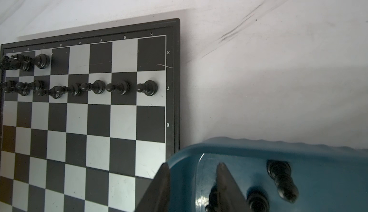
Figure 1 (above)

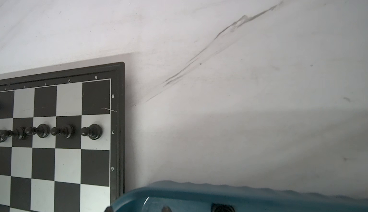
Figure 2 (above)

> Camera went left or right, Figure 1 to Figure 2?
Right
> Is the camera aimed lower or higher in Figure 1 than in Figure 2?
Lower
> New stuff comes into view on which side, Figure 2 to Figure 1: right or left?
Left
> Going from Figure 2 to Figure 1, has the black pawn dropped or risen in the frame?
Risen
